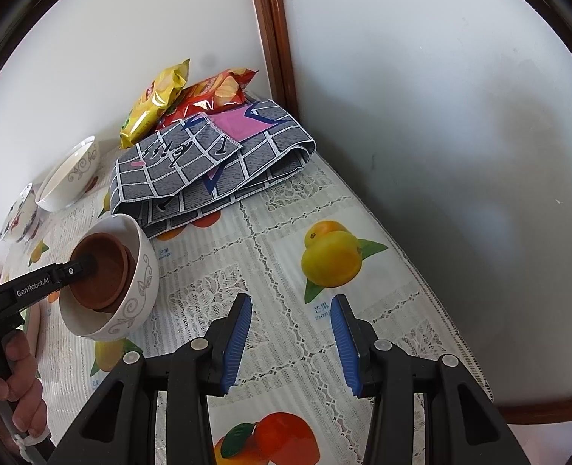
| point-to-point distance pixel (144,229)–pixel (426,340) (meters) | 0.298 |
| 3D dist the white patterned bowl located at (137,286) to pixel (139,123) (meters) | 0.343 |
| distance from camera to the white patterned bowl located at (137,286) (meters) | 0.143 |
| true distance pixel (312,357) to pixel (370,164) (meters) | 0.340 |
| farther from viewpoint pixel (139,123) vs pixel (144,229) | pixel (139,123) |
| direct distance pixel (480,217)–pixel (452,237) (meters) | 0.063 |
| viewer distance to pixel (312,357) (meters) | 0.152 |
